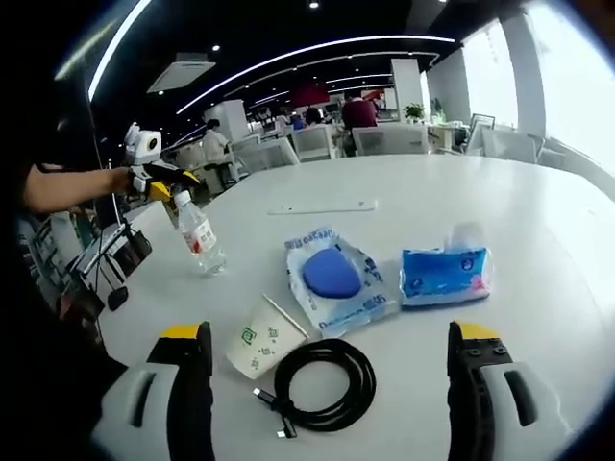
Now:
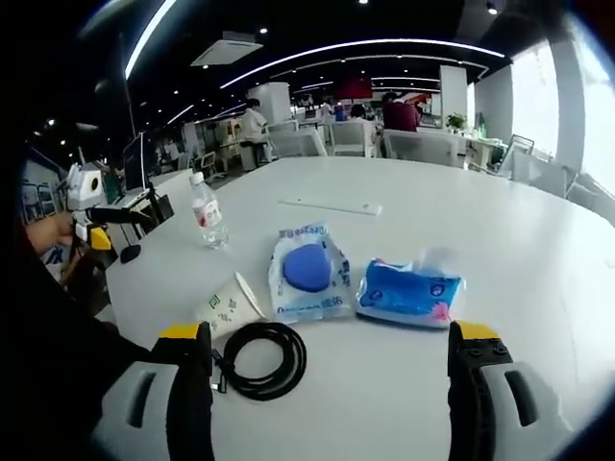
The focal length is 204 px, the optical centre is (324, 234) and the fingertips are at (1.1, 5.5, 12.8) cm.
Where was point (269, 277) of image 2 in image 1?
[294, 293]
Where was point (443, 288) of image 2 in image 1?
[472, 261]
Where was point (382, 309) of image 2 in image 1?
[429, 295]
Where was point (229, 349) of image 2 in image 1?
[279, 384]
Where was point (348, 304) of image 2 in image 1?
[393, 300]
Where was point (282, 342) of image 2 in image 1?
[340, 359]
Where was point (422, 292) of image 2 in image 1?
[456, 269]
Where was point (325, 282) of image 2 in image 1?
[357, 284]
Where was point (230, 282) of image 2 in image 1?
[261, 307]
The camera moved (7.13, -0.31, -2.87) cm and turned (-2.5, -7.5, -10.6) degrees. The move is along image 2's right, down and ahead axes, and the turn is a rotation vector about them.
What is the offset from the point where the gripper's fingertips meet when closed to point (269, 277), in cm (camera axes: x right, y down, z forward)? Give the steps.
Same point in image 1: (294, 293)
Lens distortion: small
With the camera's turn undone = (294, 293) rotated by (2.5, 7.5, 10.6) degrees = (312, 279)
Shift in x = 312 - 269 = 43 px
Pixels from centre = 312 - 324 = -12 px
Depth = (focal length × move right - pixels from centre × move ahead) / shift = (204 × 7.13 - (-12) × (-2.87)) / 43 = (1454.52 - 34.44) / 43 = 1420.08 / 43 = 33.0 cm
Right of the camera ≈ -9.3 cm
Down from the camera ≈ 7.1 cm
From the fingertips = (right, down, depth) - fingertips = (-9.3, 7.1, 33.0) - (1.1, 5.5, 12.8) = (-10.4, 1.6, 20.2) cm
Between the fingers? no
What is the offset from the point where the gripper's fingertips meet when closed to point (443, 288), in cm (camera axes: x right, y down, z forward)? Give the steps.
Same point in image 1: (472, 261)
Lens distortion: too large to triangulate
Estimated depth ≈ 24.1 cm
Right of the camera ≈ 16.5 cm
Down from the camera ≈ 7.5 cm
From the fingertips = (right, down, depth) - fingertips = (16.5, 7.5, 24.1) - (1.1, 5.5, 12.8) = (15.4, 2.0, 11.3) cm
Between the fingers? no
